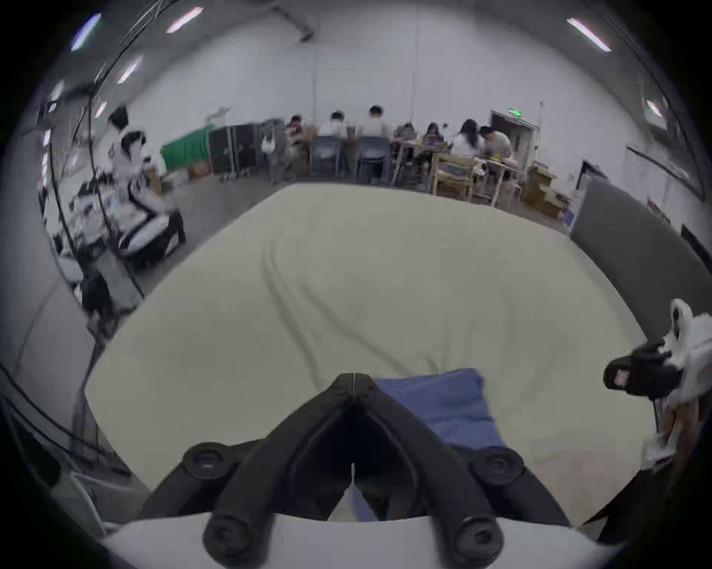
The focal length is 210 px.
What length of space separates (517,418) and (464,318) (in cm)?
23.5

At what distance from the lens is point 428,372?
321 mm

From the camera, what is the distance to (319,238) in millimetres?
673

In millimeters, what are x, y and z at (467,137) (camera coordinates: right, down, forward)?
(1348, -1787, 1907)

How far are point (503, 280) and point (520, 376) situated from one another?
316 millimetres

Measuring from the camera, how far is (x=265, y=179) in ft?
13.276

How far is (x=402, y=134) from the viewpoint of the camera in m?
3.388

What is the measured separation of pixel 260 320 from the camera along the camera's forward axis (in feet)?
1.306

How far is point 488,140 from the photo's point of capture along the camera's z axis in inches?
99.06

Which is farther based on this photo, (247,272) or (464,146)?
(464,146)

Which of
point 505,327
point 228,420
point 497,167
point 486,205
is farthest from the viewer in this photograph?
point 486,205

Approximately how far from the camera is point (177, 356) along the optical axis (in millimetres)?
309

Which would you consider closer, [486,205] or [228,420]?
[228,420]

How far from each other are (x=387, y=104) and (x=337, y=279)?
5.723 meters

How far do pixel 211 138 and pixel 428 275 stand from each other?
17.705 ft

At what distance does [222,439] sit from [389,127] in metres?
3.305

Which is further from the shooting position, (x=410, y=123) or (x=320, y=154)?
(x=410, y=123)

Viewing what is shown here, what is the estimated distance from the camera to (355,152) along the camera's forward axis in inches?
107.21

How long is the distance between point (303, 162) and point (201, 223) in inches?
85.75

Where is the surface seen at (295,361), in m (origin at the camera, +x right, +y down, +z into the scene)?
(-0.103, 0.129, 0.333)

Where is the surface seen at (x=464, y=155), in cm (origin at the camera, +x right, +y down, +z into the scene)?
(131.9, -160.0, 204.4)

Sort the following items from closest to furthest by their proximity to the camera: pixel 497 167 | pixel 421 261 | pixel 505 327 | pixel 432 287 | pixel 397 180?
pixel 505 327
pixel 432 287
pixel 421 261
pixel 497 167
pixel 397 180

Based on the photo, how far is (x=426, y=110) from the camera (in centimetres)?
387.5
